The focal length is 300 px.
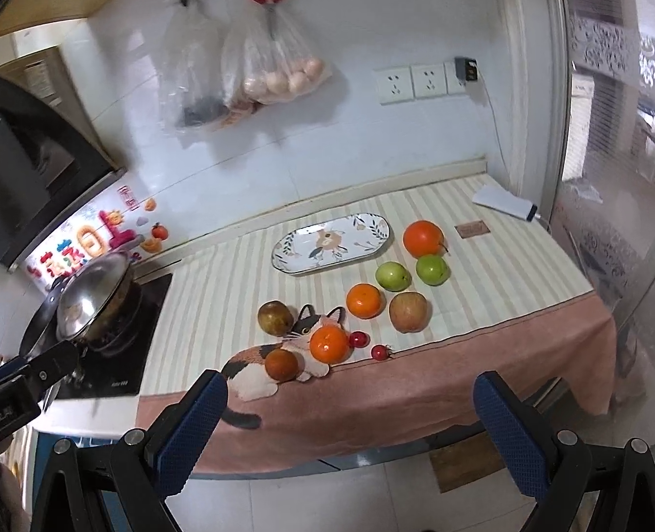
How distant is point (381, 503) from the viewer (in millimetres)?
849

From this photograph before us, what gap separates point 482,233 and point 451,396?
1.222 ft

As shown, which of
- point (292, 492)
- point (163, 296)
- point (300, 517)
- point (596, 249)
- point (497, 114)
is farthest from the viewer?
point (292, 492)

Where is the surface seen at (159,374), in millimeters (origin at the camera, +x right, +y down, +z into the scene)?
(-389, 238, 575)

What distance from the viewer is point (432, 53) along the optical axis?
1.831 feet

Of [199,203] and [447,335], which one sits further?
[199,203]

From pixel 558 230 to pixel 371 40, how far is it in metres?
0.713

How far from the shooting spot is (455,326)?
47.1cm

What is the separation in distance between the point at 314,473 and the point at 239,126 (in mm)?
1185

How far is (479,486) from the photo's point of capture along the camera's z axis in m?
0.779

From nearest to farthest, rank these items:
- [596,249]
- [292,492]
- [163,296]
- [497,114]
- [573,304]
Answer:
[573,304], [596,249], [497,114], [163,296], [292,492]

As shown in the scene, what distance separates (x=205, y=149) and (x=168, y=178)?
0.139 m

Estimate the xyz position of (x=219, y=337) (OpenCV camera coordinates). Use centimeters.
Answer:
(-23.4, 15.0, 60.3)

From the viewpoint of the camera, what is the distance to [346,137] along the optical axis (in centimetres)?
71.2

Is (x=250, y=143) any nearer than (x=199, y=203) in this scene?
Yes

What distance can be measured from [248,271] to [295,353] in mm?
291

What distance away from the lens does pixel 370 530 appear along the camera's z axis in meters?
0.779

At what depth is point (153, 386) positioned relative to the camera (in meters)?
0.555

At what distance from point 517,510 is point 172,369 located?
1232 mm

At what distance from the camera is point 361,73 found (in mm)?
598

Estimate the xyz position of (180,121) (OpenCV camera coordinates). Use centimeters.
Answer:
(-30.3, -29.8, 51.0)

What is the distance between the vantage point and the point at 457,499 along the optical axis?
77.4 centimetres

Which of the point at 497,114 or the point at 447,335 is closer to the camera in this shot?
the point at 447,335
